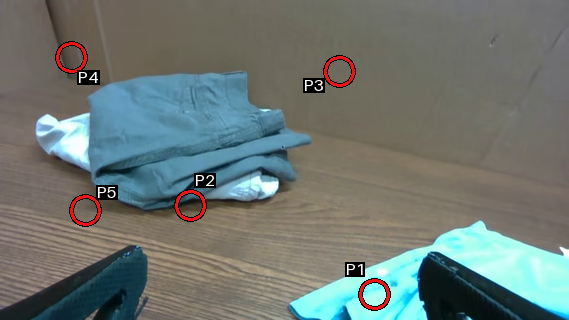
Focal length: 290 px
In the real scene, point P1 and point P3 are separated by 40.2 cm, point to point.
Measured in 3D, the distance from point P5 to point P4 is 46.7 cm.
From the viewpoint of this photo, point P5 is 31.9 cm away.
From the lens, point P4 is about 61.1 cm away.
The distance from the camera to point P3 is 54.6 cm.
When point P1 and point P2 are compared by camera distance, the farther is point P2.
